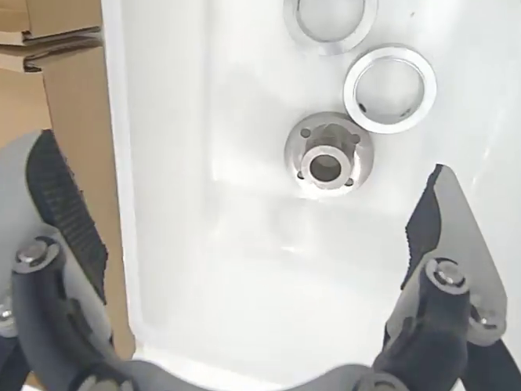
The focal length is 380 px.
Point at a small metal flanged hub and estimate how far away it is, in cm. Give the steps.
Pixel: (327, 153)
Endpoints: (285, 154), (373, 154)
Size in pixels = 373 − 285 = 88 px
Real size ≈ 5.4 cm
Distance from the camera = focal length × real size / size in pixels = 380 × 5.4 / 88 = 23.3 cm
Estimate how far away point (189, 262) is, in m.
0.32
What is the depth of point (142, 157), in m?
0.29
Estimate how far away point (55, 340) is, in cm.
6.7
